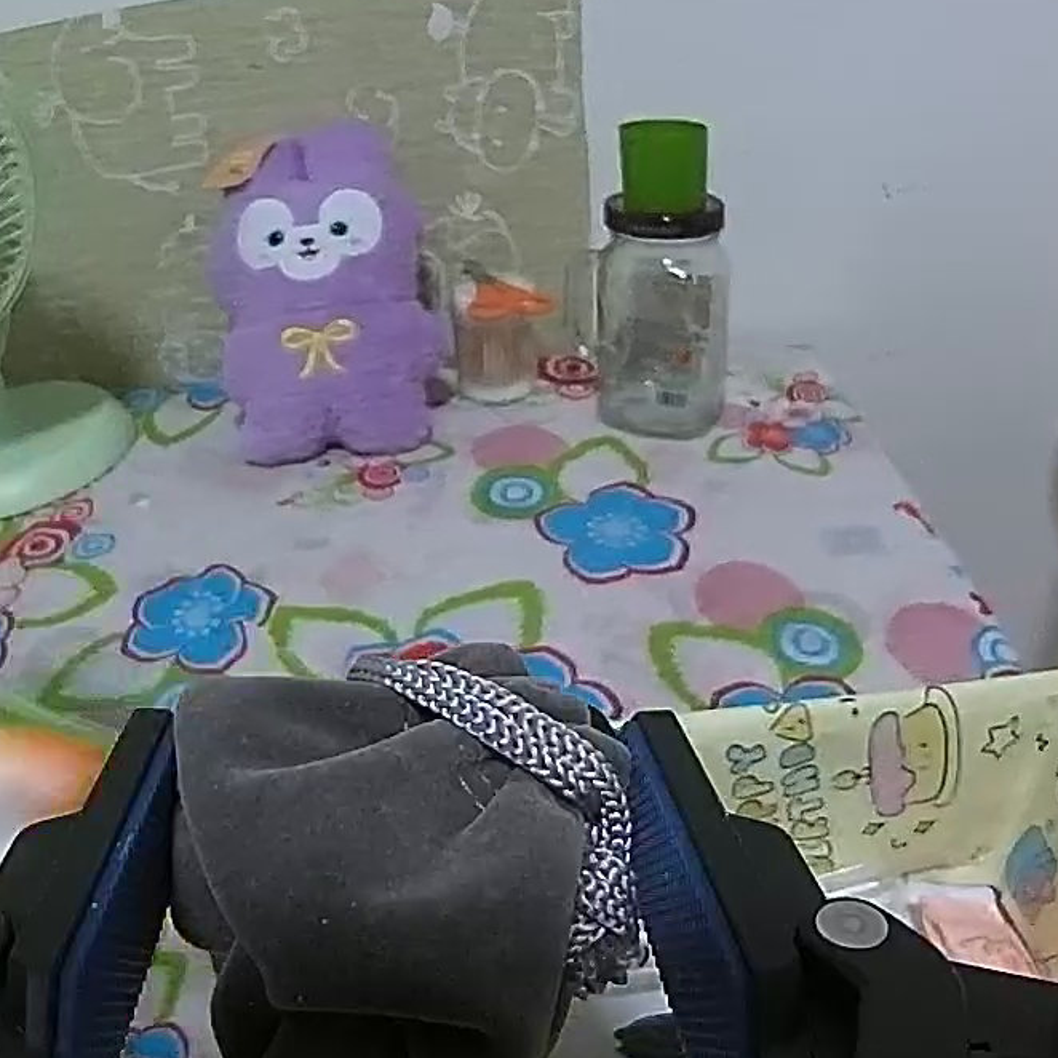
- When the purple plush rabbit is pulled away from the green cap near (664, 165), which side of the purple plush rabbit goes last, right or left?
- Right.
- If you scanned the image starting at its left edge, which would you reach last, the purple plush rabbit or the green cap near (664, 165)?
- The green cap.
